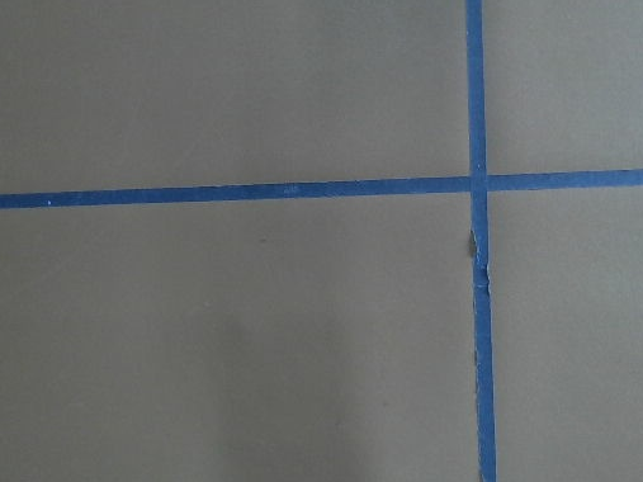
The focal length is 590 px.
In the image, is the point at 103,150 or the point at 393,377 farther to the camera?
the point at 103,150

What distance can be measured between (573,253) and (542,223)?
2.7 centimetres

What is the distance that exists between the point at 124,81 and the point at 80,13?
0.059 metres

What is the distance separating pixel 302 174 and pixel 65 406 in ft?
0.735

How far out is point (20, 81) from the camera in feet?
1.351

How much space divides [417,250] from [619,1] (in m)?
0.203

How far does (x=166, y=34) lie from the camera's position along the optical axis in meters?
0.402

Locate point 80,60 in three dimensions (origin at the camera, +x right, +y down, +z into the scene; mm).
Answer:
(-166, -125, 408)

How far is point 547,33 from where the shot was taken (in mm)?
376

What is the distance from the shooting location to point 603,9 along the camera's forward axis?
0.373 metres

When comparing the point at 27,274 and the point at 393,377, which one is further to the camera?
the point at 27,274

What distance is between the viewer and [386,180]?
0.380m

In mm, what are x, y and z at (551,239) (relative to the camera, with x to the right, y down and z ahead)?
(145, -1, 369)

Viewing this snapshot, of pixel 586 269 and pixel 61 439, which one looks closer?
pixel 586 269

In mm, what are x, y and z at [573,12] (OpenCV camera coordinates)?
(161, -146, 375)

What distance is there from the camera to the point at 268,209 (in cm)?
38.8

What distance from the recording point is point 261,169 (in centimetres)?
39.0

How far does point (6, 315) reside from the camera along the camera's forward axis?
40.4cm

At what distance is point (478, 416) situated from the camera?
1.206ft

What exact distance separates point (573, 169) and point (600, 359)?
12.0 centimetres
